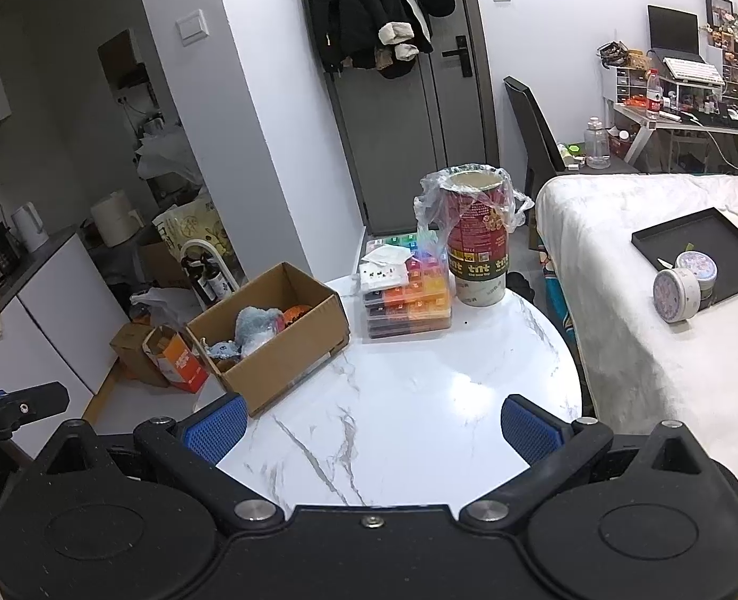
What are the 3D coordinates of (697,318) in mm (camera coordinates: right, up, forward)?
(831, -46, 746)

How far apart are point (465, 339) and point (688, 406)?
1.752 ft

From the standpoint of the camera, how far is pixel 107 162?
6.125 feet

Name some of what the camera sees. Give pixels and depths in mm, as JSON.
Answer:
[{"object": "plush toy", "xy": [256, 325], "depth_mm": 568}]

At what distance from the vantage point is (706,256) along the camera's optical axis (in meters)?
0.792

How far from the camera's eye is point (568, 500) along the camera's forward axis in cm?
5.4

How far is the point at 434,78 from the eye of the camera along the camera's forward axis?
1.668 metres

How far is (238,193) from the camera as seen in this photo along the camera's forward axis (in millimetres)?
1155

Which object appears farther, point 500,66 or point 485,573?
point 500,66

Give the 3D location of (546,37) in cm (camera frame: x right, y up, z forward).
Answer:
(83.5, 124.6, 143.4)

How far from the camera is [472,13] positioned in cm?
142.4

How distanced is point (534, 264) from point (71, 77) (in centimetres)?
274.6

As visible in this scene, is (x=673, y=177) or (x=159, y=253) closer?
(x=673, y=177)

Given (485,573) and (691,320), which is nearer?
(485,573)

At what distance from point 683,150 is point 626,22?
751 millimetres

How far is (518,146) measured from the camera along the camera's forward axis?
1823mm

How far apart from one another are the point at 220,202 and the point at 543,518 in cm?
128.5

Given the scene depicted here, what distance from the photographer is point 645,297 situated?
33.40 inches
